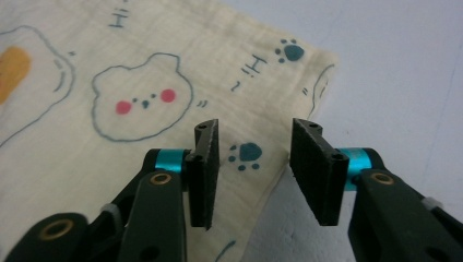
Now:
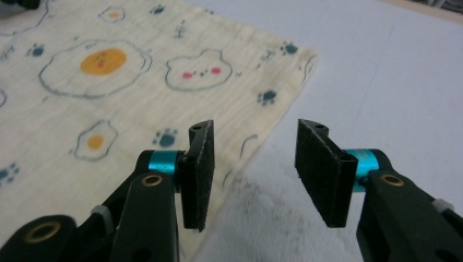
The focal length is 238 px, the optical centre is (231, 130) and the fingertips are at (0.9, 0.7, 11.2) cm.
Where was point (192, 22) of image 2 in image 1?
out of view
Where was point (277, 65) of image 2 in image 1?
[268, 85]
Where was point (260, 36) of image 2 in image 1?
[245, 26]
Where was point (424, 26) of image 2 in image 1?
out of view
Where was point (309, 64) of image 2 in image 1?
[321, 83]
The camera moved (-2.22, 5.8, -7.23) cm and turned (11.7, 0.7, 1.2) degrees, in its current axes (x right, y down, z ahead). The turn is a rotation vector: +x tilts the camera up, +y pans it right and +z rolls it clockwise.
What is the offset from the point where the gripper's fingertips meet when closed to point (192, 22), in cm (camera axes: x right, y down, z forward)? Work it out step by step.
Same point in image 1: out of view, so can't triangulate
Depth ≈ 24.3 cm
Right of the camera = (x − centre x) × depth ÷ focal length = (192 − 231) × 24.3 ÷ 238 = -4.0 cm
Down from the camera = (y − centre y) × depth ÷ focal length = (22 − 130) × 24.3 ÷ 238 = -11.0 cm
From the fingertips = (right, down, depth) − fingertips = (-4.0, -11.0, 24.3) − (0.9, 0.7, 11.2) = (-4.9, -11.7, 13.1) cm
Between the fingers? no
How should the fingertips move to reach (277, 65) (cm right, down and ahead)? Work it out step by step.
Same point in image 1: (268, 85)
Lens distortion: small
Corrected for the turn = (268, 85) rotated by (-11.7, -0.7, -1.2) degrees = (264, 133)
Shift in y = 133 − 65 = 68 px
Pixels from centre = 133 − 130 = 3 px
Depth = (focal length × move down − pixels from centre × move ahead) ÷ shift = (238 × 5.8 − 3 × (-7.23)) ÷ 68 = (1380.4 − (-21.69)) ÷ 68 = 1402.09 ÷ 68 = 20.6 cm
Right of the camera = (x − centre x) × depth ÷ focal length = (277 − 231) × 20.6 ÷ 238 = 4.0 cm
Down from the camera = (y − centre y) × depth ÷ focal length = (65 − 130) × 20.6 ÷ 238 = -5.6 cm
From the fingertips = (right, down, depth) − fingertips = (4.0, -5.6, 20.6) − (0.9, 0.7, 11.2) = (3.1, -6.3, 9.4) cm
Between the fingers? no
